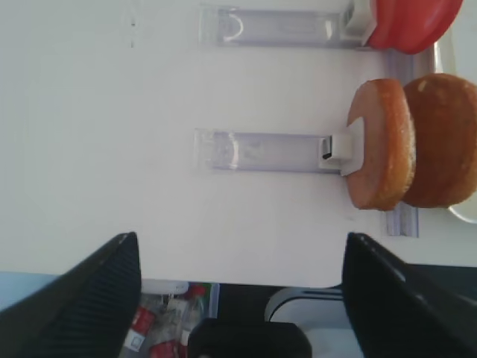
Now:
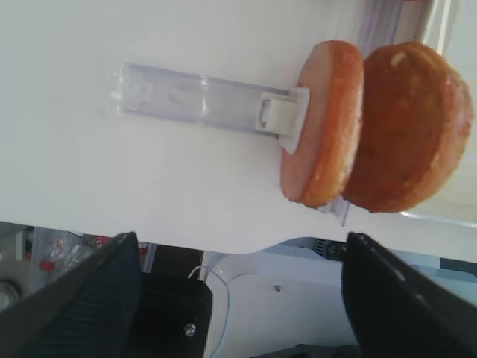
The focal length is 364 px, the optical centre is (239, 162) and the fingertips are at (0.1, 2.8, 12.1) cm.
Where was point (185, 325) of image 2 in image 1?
out of view
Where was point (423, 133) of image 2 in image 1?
[462, 124]
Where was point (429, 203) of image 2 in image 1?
out of view
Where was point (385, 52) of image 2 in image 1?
[411, 85]
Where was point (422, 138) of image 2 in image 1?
[462, 128]
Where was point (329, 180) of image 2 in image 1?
[401, 167]
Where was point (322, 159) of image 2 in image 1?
[391, 151]
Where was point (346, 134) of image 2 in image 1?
[404, 128]
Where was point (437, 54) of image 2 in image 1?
[450, 73]
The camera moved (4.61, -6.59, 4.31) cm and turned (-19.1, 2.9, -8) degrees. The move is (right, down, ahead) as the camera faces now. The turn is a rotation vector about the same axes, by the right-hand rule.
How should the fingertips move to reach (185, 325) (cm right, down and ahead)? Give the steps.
Same point in image 1: out of view, so can't triangulate
Estimated depth ~ 27.7 cm
Right of the camera ~ -4.0 cm
Down from the camera ~ 12.3 cm
Offset = (right, down, depth) - fingertips = (-4.0, 12.3, 27.7) - (0.1, 2.8, 12.1) = (-4.1, 9.5, 15.6) cm
If I closed now, would that point be between the fingertips? no
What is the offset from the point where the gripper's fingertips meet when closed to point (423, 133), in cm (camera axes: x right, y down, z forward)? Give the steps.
Same point in image 1: (462, 124)
Lens distortion: small
Corrected for the turn = (462, 124) rotated by (19.1, -2.9, 8) degrees = (466, 29)
Shift in y = 29 - 133 = -104 px
Pixels from centre = 29 - 162 = -133 px
Depth = (focal length * move down - pixels from centre * move ahead) / shift = (364 * (-6.59) - (-133) * 4.31) / (-104) = (-2398.76 - (-573.23)) / (-104) = -1825.53 / (-104) = 17.6 cm
Right of the camera = (x - centre x) * depth / focal length = (423 - 239) * 17.6 / 364 = 8.9 cm
Down from the camera = (y - centre y) * depth / focal length = (133 - 162) * 17.6 / 364 = -1.4 cm
Offset = (right, down, depth) - fingertips = (8.9, -1.4, 17.6) - (0.1, 2.8, 12.1) = (8.8, -4.2, 5.5) cm
If I closed now, would that point be between the fingertips? no
